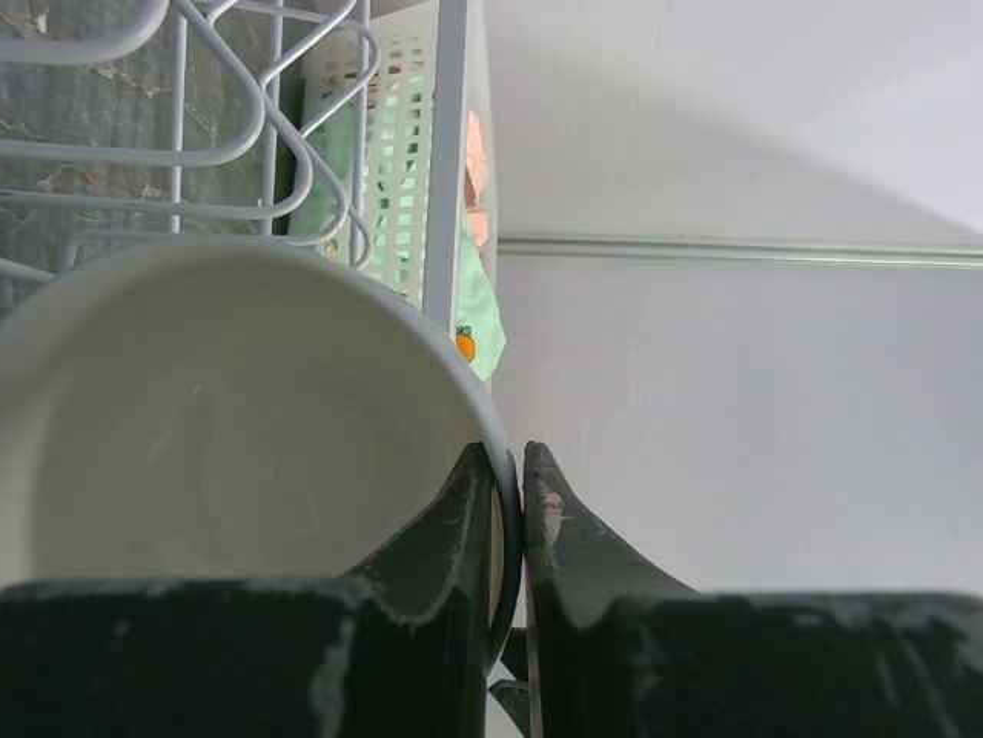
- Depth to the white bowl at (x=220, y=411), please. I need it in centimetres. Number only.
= 16.1
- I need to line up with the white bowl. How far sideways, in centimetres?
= left: 6.9
